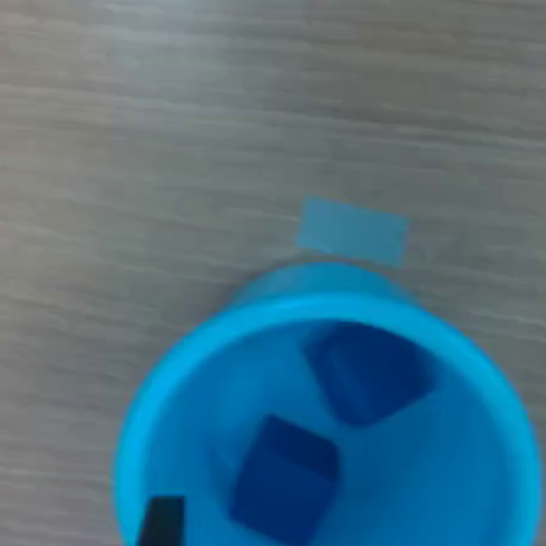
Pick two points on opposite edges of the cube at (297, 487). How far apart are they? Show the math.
Real size ~ 2.8 cm
Edges: (243, 464), (331, 503)
Size in pixels = sqrt((331 - 243)**2 + (503 - 464)**2) = 96 px
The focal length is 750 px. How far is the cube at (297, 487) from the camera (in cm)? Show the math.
Depth = focal length * real size / size in pixels = 750 * 2.8 / 96 = 21.9 cm
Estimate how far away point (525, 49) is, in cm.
22.3
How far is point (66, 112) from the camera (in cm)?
24.0
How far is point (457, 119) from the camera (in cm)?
22.9
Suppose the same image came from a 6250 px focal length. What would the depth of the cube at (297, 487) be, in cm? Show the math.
Depth = focal length * real size / size in pixels = 6250 * 2.8 / 96 = 182.3 cm
